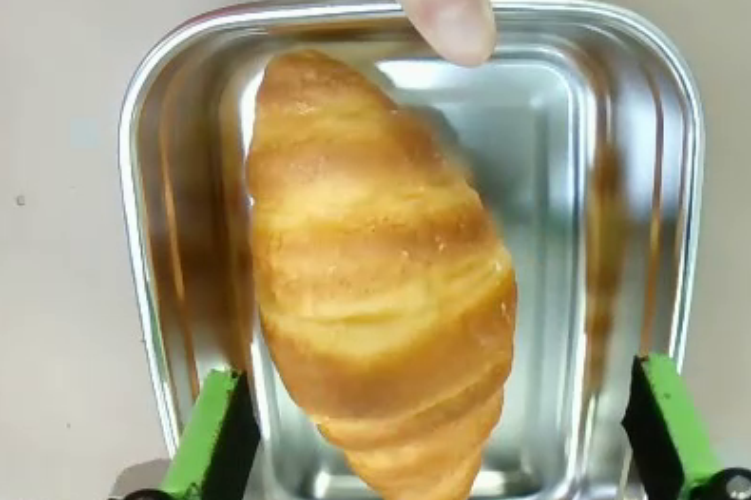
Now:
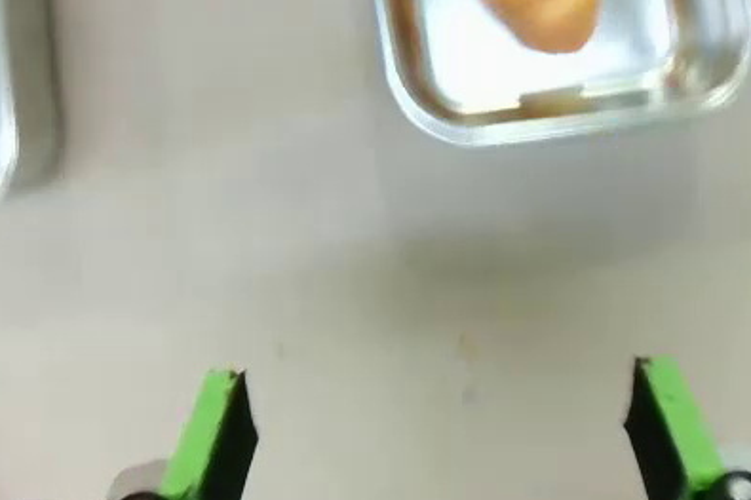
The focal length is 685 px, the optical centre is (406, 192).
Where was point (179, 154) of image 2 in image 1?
[36, 482]
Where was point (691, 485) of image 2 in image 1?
on the gripper
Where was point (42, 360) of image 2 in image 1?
out of view
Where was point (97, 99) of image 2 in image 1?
out of view
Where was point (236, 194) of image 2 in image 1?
out of view
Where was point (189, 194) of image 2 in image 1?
out of view
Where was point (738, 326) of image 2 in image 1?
out of view
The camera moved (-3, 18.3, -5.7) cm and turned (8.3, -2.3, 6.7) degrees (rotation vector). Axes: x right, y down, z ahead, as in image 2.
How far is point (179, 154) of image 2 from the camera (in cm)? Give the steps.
Match in image 1: (36, 482)
Lens distortion: too large to triangulate
Estimated depth ≈ 27.5 cm
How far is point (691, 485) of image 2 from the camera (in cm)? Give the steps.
Match in image 1: it moves with the camera, so can't triangulate
Estimated depth ≈ 9.3 cm
